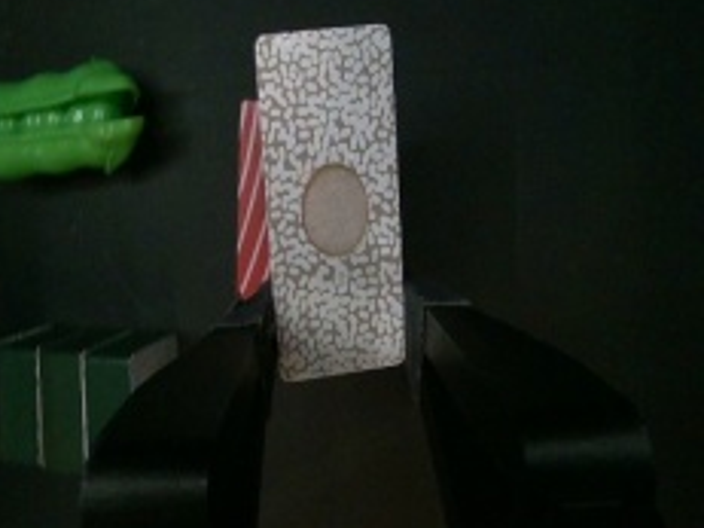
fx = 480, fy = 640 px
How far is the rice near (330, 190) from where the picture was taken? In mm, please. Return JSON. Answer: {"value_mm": 125}
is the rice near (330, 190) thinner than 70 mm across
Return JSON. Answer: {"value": true}
